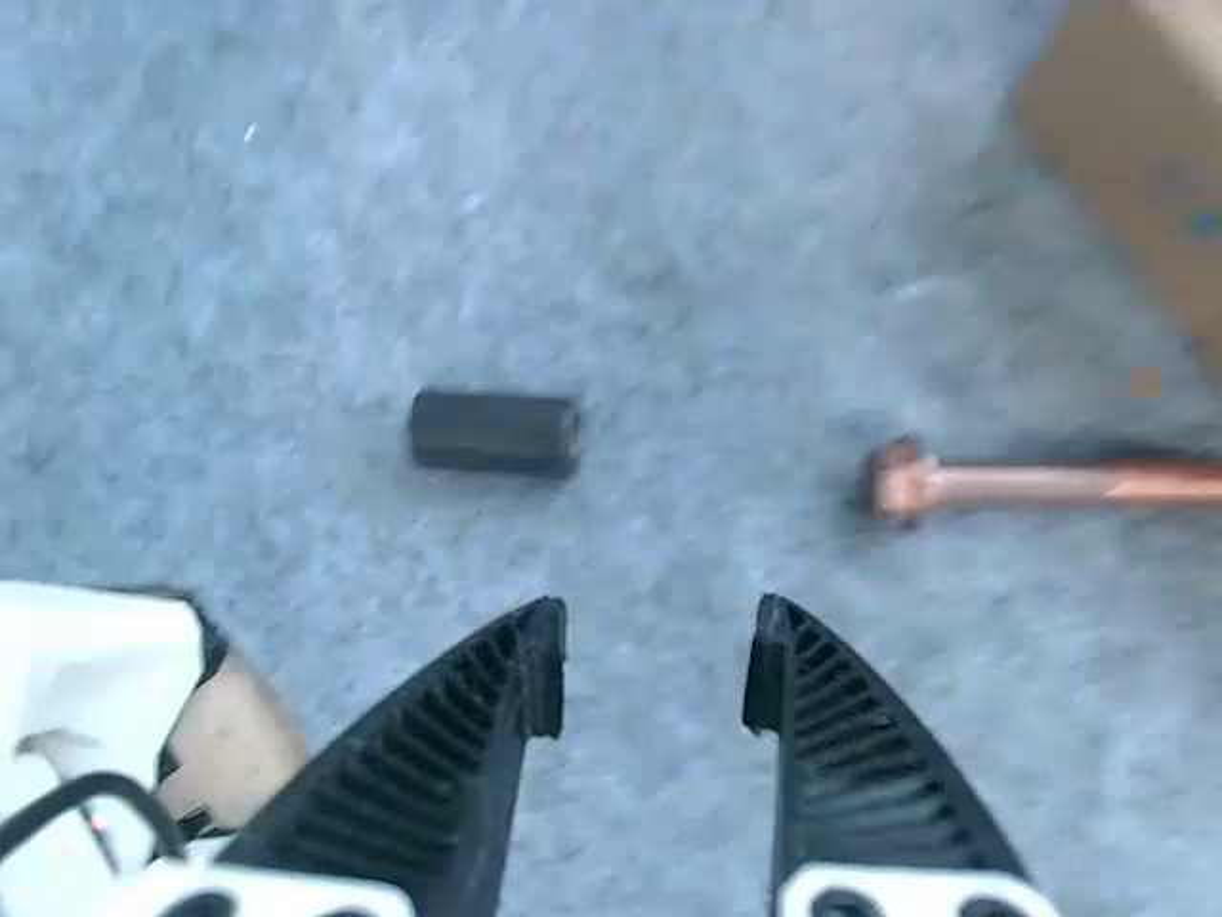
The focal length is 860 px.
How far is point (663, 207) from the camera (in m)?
0.194
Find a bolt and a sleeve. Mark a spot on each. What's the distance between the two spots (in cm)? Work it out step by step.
Bolt: pixel (1041, 482), depth ≈ 17.2 cm
Sleeve: pixel (495, 430), depth ≈ 17.5 cm
Difference across the image ≈ 11.0 cm
Depth difference = 17.5 − 17.2 = 0.3 cm
Straight-line distance = √(difference across the image² + depth difference²) = √(11.0² + 0.3²) = 11.0 cm
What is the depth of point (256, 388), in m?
0.196
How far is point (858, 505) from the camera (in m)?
0.181
